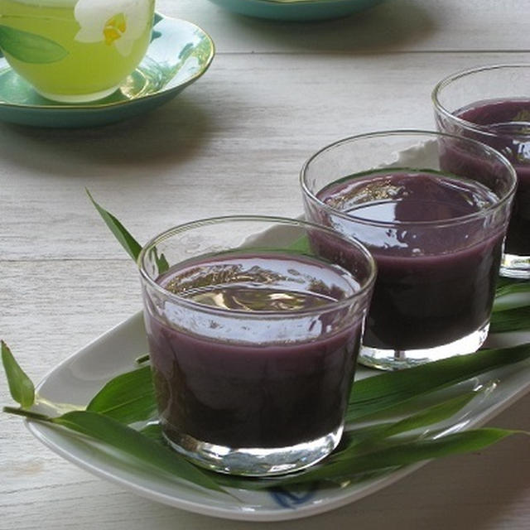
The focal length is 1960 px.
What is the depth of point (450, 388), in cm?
72.6
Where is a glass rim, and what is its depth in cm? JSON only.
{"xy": [266, 313], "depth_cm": 64.3}
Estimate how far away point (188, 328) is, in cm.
65.6
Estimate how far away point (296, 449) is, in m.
0.670
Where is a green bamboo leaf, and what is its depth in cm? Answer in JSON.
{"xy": [398, 455], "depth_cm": 65.7}
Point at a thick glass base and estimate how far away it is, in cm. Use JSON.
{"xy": [255, 455], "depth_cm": 66.6}
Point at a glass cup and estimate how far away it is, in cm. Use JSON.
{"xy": [255, 339], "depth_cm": 64.7}
